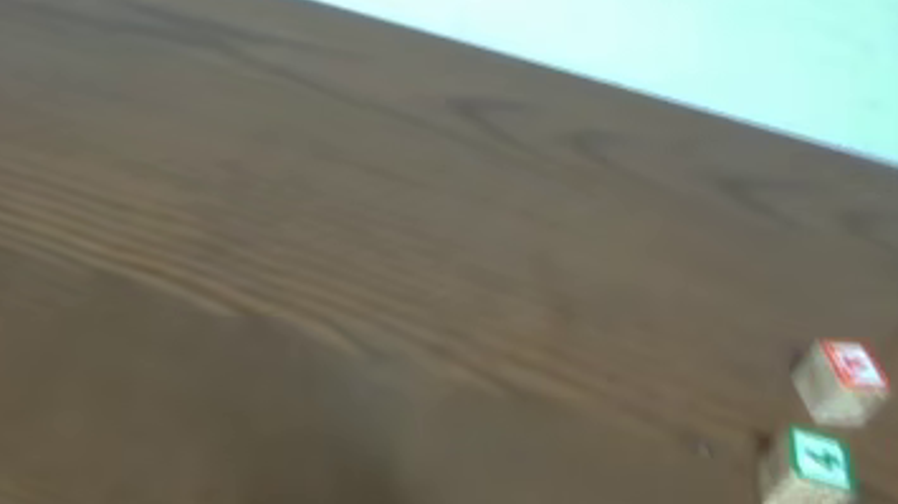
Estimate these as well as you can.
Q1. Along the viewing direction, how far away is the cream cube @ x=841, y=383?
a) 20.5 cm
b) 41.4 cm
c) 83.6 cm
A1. b)

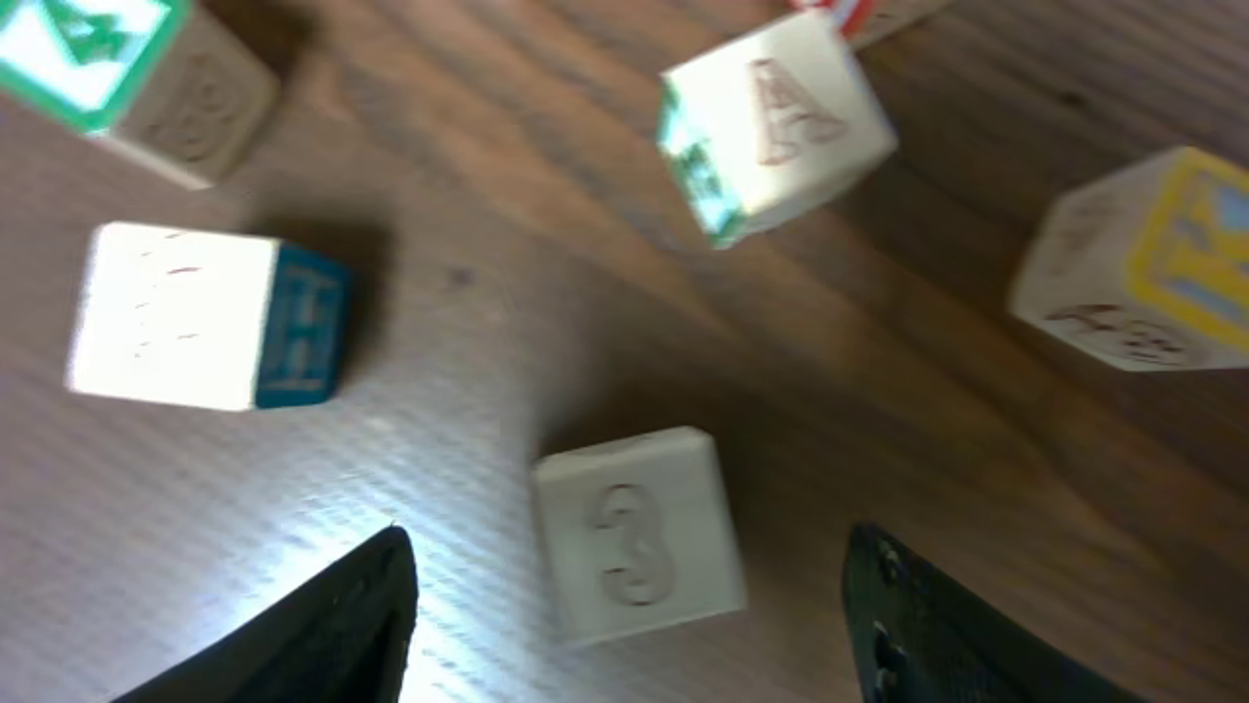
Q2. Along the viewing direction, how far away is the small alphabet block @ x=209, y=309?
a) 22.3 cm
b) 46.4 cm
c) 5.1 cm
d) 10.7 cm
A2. d)

